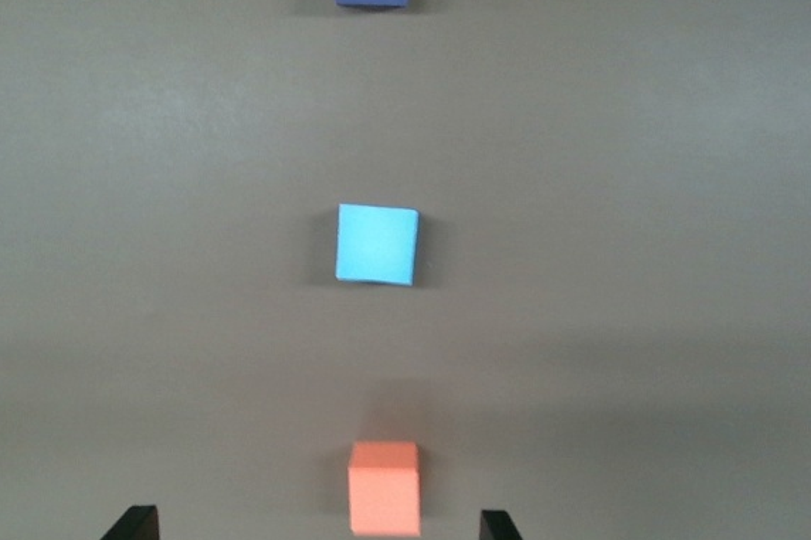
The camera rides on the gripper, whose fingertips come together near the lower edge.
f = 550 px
To face the blue block at (377, 241) head-on, the hand should translate 0.03 m right and 0.09 m up.
Right now, the orange block at (384, 486) is 0.33 m from the gripper tips.
Moving straight along its axis, the tool tip reaches the level of the blue block at (377, 241) after 0.29 m.
